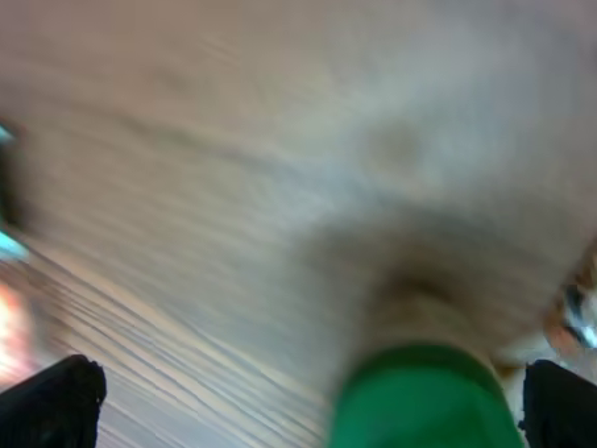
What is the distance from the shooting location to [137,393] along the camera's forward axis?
0.257 metres

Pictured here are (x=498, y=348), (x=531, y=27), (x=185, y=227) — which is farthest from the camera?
(x=185, y=227)

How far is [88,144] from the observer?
0.241 metres

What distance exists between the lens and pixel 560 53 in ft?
0.600

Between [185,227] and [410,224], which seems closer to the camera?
[410,224]

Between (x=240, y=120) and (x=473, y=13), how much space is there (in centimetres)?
12.1

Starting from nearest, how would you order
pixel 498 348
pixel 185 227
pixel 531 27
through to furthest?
pixel 531 27
pixel 498 348
pixel 185 227

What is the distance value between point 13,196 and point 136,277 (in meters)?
0.089

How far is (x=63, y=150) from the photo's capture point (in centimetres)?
24.5

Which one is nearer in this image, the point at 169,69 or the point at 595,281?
the point at 595,281

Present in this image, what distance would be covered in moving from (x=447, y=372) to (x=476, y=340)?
8.2cm

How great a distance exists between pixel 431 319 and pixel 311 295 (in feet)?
0.220

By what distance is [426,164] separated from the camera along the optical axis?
202mm

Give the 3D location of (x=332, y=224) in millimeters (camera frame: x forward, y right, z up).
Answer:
(217, 18, 0)

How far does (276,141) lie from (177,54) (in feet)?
0.225

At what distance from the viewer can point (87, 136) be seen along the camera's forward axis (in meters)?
0.241

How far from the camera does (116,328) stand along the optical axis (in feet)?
0.832

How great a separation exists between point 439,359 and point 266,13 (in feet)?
0.575

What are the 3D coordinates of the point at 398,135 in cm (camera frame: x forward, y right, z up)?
(20.3, 4.8, 4.3)

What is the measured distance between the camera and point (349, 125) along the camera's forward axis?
20.8cm

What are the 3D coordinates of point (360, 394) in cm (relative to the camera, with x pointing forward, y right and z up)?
(13.7, 2.0, -5.5)

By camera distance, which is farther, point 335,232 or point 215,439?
point 215,439

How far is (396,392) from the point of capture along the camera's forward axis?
0.134 m
